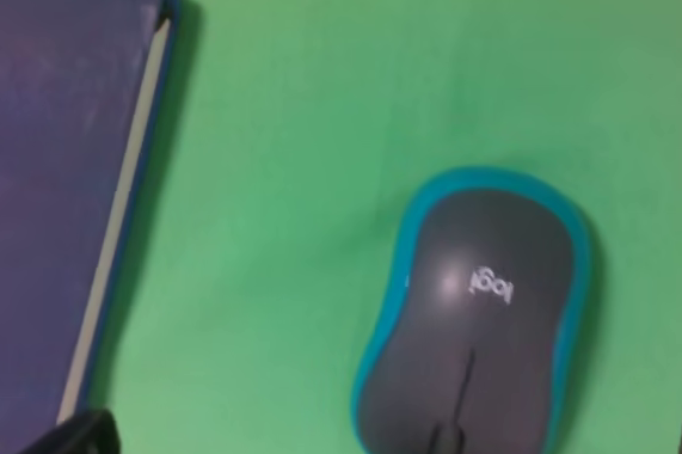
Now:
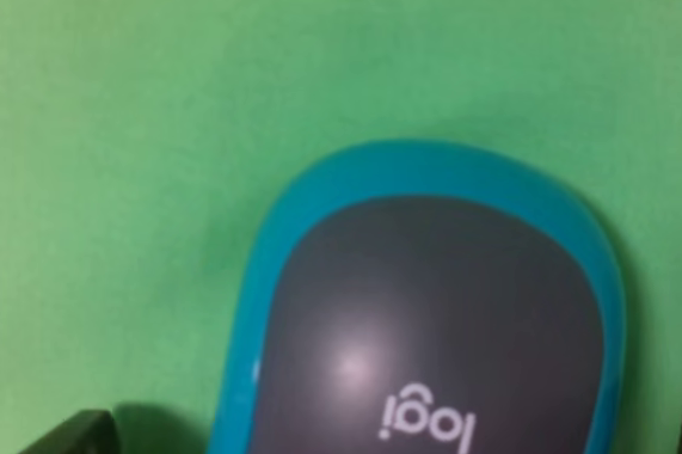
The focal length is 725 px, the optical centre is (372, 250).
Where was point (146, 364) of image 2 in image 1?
[334, 277]
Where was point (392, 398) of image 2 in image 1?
[475, 273]
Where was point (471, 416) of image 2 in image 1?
[511, 284]
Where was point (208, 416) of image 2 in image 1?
[364, 308]
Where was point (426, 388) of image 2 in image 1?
[491, 270]
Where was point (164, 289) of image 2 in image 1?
[347, 237]
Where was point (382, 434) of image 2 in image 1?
[470, 289]
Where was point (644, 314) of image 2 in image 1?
[605, 268]
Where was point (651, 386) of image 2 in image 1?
[608, 308]
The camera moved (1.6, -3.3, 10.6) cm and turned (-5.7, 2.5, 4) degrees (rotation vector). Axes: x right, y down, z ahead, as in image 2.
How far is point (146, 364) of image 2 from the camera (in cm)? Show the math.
In image 1: (334, 277)
Lens distortion: small
With the camera's turn undone = (334, 277) rotated by (5.7, -2.5, -4) degrees = (302, 209)
Parallax in x = 302 − 146 = 156 px
Pixels from centre = 302 − 372 = -70 px
Depth = (focal length × move right − pixels from centre × move ahead) / parallax = (725 × 1.6 − (-70) × 10.6) / 156 = (1160 − (-742)) / 156 = 1902 / 156 = 12.2 cm
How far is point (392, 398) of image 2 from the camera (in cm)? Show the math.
In image 1: (475, 273)
Lens distortion: small
With the camera's turn undone = (475, 273) rotated by (5.7, -2.5, -4) degrees = (442, 195)
Parallax in y = 195 − 398 = -203 px
Pixels from centre = 195 − 250 = -55 px
Depth = (focal length × move down − pixels from centre × move ahead) / parallax = (725 × (-3.3) − (-55) × 10.6) / (-203) = (-2392.5 − (-583)) / (-203) = -1809.5 / (-203) = 8.9 cm
